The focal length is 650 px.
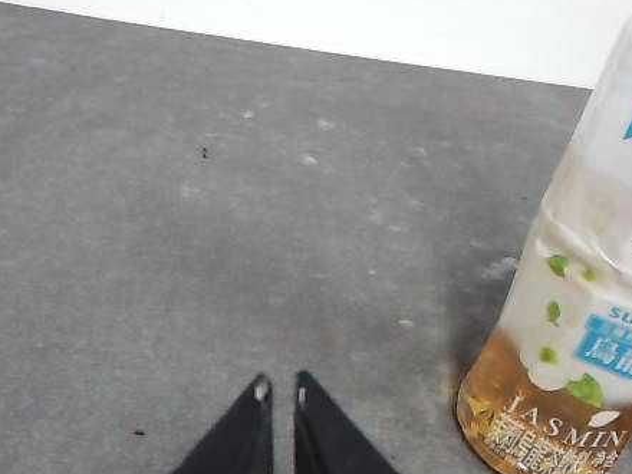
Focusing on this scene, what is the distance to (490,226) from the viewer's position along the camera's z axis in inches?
17.45

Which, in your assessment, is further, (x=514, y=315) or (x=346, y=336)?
(x=346, y=336)

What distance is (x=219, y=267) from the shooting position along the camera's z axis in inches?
13.86

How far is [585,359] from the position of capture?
0.23 metres

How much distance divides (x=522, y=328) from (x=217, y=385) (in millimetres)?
127

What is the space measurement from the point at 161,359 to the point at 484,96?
49.0 centimetres

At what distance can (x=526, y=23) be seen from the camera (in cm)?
71.5

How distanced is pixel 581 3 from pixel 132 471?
0.67 meters

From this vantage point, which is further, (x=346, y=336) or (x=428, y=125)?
(x=428, y=125)

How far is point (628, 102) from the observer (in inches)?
7.92

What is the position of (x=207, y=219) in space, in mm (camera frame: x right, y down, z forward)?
(-65, -11, 390)

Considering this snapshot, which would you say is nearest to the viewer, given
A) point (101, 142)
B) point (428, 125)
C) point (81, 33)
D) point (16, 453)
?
point (16, 453)

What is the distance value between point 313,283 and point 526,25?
495 mm

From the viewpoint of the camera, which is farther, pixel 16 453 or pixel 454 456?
pixel 454 456

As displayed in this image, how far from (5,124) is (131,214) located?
0.14 meters

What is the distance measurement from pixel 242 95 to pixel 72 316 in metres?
0.32

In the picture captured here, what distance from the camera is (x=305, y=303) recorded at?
1.111 feet

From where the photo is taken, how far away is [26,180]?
391mm

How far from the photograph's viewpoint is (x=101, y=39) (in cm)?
62.9

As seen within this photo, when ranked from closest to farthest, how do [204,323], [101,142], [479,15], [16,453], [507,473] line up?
[16,453] < [507,473] < [204,323] < [101,142] < [479,15]

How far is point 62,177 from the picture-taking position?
0.40m

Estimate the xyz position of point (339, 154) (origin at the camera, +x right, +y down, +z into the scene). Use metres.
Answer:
(0.018, -0.063, 0.500)

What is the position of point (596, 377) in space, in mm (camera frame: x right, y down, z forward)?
(95, 47, 227)
